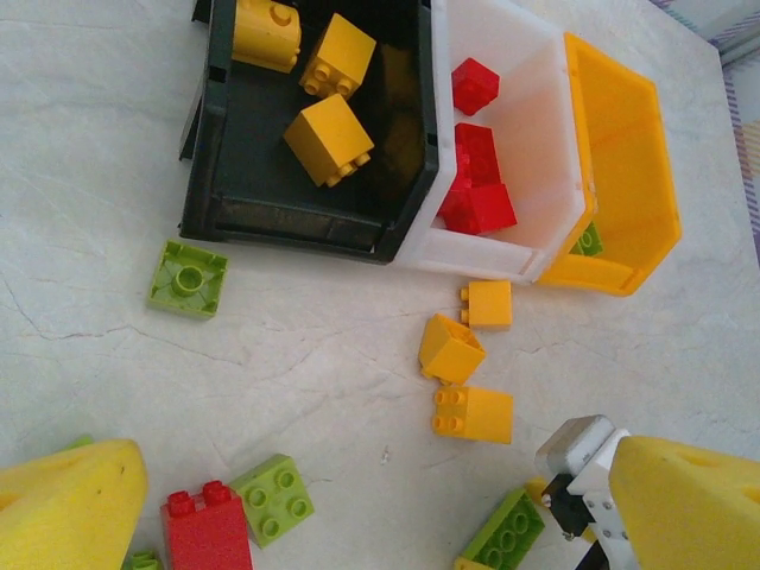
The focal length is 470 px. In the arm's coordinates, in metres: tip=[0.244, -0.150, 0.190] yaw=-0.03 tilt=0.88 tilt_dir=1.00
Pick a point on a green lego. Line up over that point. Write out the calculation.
Green lego: pixel (188, 276)
Where the gripper would land: (194, 434)
Offset right in the image ≈ -0.012 m
Offset up in the image ≈ 0.077 m
Image right, in the arm's axes = (cos(yaw), sin(yaw)) = (cos(-0.03), sin(-0.03)) = (1.000, -0.030)
Image up, in the arm's axes = (-sin(yaw), cos(yaw)) = (0.030, 1.000)
Move = offset right × image right + offset up × image up = -0.012 × (1.000, -0.030) + 0.077 × (0.030, 1.000) = (-0.010, 0.077) m
Target = tip + move = (0.244, -0.150) + (-0.010, 0.077) = (0.234, -0.073) m
Distance to move = √((-0.010)² + 0.077²) = 0.078 m
Lined up to begin with (within 0.02 m)? 0.078 ≥ 0.02, so no
